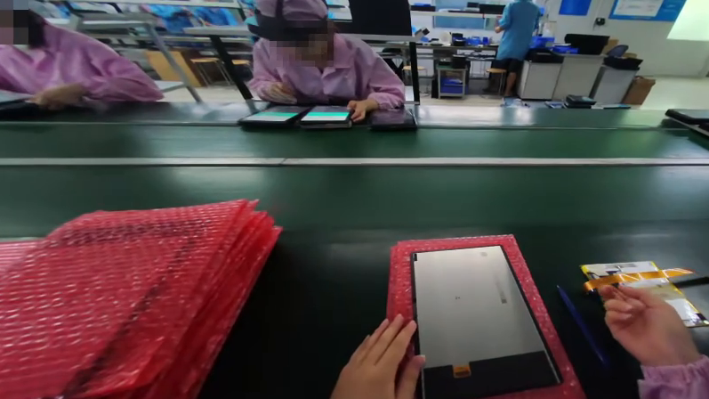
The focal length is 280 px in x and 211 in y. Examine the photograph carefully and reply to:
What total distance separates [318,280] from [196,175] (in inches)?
28.58

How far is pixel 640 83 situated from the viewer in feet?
8.85

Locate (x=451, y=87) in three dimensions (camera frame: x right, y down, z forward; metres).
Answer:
(1.177, -1.876, 3.423)

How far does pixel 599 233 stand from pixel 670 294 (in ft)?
2.60

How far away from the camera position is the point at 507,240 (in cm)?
42.5

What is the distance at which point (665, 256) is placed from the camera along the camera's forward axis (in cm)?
76.7

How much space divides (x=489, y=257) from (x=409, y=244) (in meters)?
0.13

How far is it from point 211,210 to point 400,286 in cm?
29.0

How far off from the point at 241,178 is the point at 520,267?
1.22m

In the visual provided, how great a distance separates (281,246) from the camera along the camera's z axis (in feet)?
4.68

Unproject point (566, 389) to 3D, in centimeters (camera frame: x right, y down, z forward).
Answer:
(20.7, 26.0, 23.0)

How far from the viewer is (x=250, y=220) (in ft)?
1.56

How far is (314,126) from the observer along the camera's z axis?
41.89 inches

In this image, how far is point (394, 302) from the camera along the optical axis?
0.38 metres

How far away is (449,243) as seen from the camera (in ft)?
1.47

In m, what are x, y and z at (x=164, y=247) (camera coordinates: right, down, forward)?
(-0.203, 0.074, 0.429)

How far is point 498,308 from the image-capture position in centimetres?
32.5

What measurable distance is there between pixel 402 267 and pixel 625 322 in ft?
0.98
